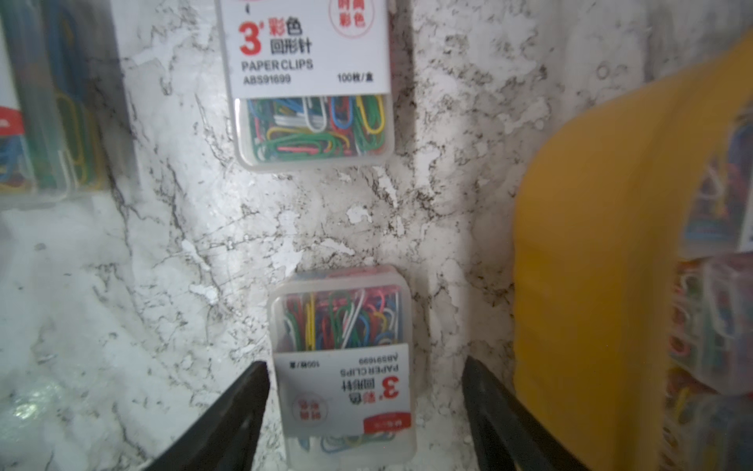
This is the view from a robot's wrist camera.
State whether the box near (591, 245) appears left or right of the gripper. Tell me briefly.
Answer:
My answer: right.
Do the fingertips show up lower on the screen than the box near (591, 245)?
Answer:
Yes.
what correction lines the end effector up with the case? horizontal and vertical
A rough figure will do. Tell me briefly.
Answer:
The move is 1cm left and 2cm up.
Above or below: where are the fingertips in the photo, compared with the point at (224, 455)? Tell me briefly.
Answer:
The fingertips appear above the point at (224, 455) in the photo.
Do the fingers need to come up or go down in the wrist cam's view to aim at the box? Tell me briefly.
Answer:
Up from the camera's view.
